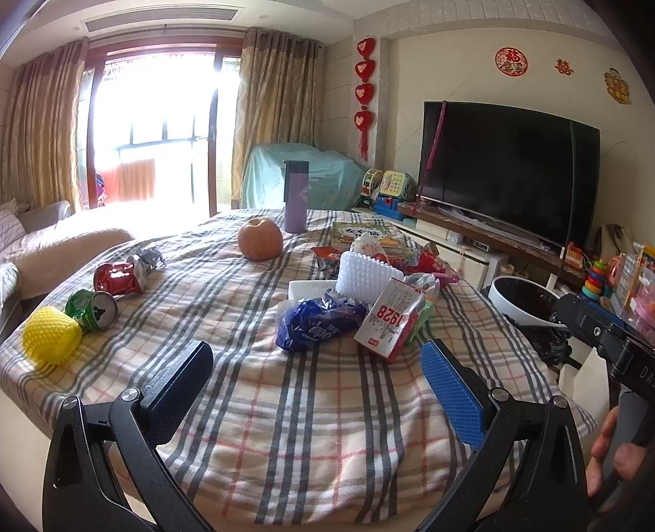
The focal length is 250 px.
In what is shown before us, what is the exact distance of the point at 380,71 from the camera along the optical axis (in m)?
1.660

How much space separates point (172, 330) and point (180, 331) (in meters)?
0.011

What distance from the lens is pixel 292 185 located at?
0.633 meters

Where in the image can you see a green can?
(92,309)

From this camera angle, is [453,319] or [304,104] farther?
[304,104]

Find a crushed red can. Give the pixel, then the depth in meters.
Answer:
[118, 278], 0.322 meters

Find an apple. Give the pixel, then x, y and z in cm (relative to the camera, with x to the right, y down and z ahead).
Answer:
(259, 244), at (-10.8, -4.9, 48.3)

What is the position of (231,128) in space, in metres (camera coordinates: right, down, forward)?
(-0.858, -1.451, 2.212)

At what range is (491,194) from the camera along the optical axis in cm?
120.3

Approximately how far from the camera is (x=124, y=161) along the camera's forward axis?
8.840 feet

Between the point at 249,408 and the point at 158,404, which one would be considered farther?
the point at 249,408

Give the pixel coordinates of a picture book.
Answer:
(362, 228)

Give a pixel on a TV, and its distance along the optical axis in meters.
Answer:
(507,172), 1.063 meters

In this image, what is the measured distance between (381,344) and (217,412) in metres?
0.179

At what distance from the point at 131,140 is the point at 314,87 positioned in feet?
9.056

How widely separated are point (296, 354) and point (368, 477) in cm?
15.3

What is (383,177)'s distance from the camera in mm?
1809

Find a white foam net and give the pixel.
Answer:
[362,276]

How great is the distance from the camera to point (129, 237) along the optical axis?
1153 mm

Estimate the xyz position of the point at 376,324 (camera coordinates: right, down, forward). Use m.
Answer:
(0.068, 0.061, 0.271)

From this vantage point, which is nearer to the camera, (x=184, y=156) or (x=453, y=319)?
(x=453, y=319)

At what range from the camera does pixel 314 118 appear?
2.578m

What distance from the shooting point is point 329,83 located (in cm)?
236.9
